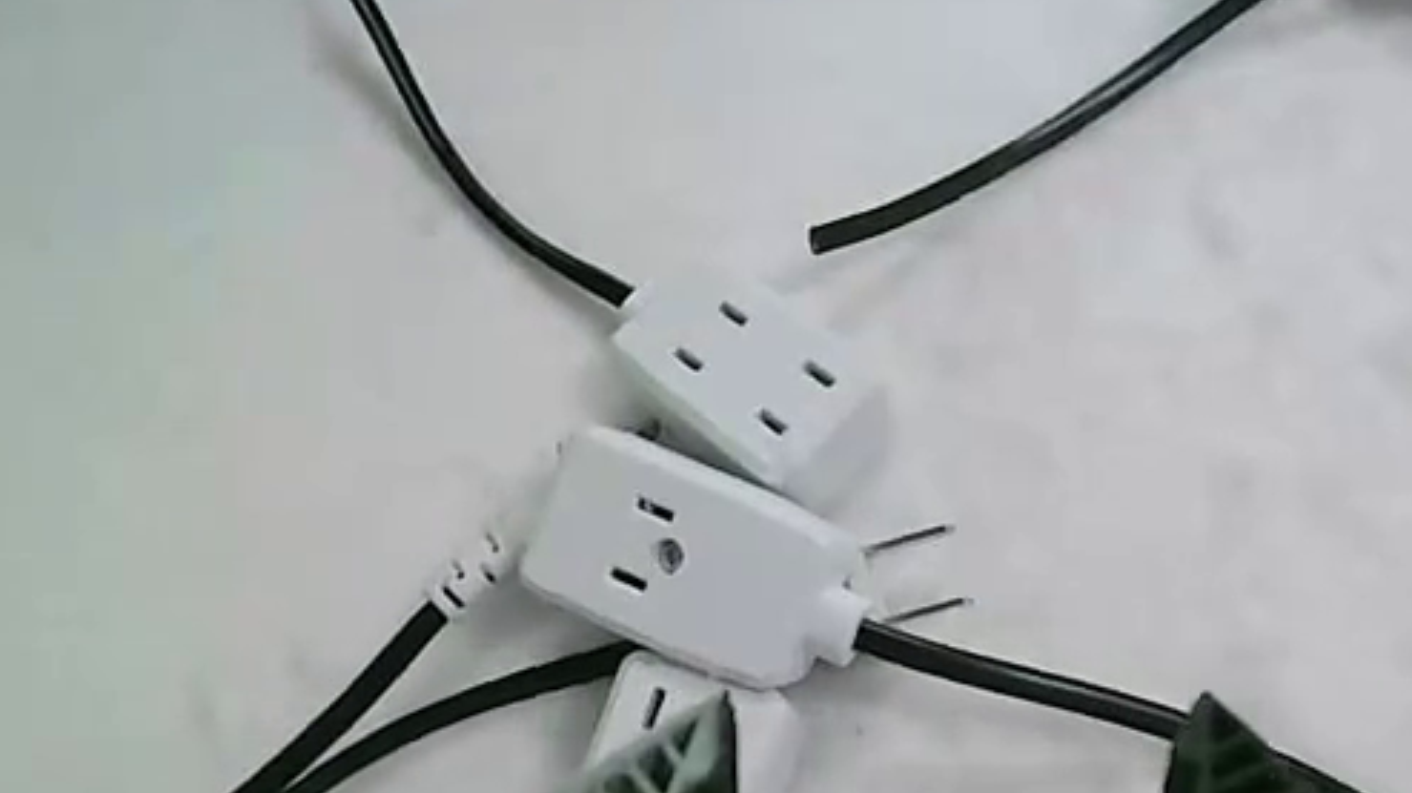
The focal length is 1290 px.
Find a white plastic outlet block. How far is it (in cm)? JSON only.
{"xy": [757, 390], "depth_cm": 22.5}
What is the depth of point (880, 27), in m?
0.278
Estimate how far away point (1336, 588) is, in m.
0.218
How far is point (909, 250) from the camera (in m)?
0.255
